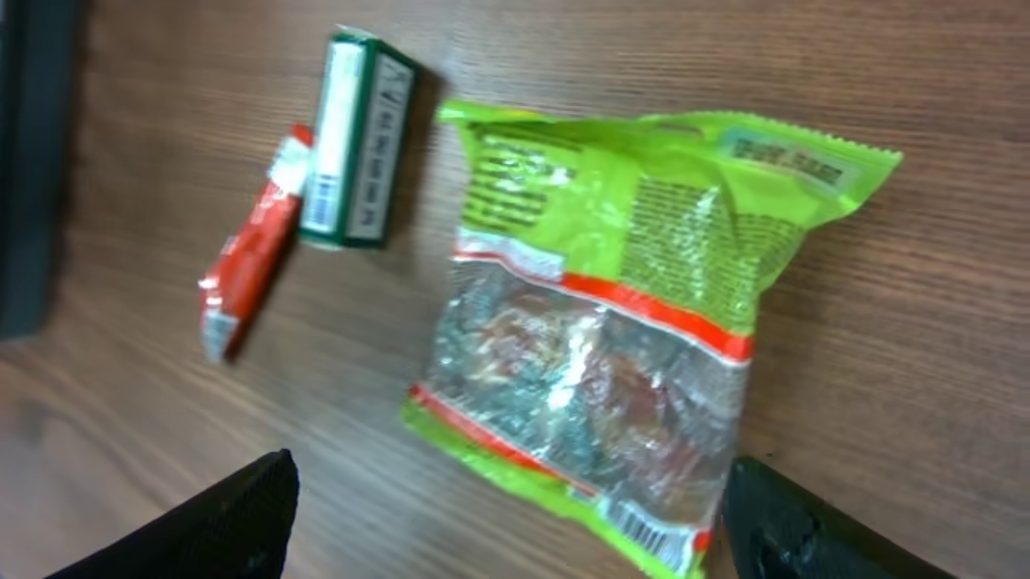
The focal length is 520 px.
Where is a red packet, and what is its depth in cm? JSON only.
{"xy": [234, 283], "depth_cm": 29.0}
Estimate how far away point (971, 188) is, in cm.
16.2
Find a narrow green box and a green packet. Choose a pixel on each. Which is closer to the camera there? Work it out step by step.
Narrow green box: pixel (370, 78), depth ≈ 22.7 cm
Green packet: pixel (638, 219), depth ≈ 17.0 cm
Compare the depths: 17.0 < 22.7
Closer: green packet
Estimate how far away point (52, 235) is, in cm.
40.5
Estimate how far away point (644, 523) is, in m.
0.175
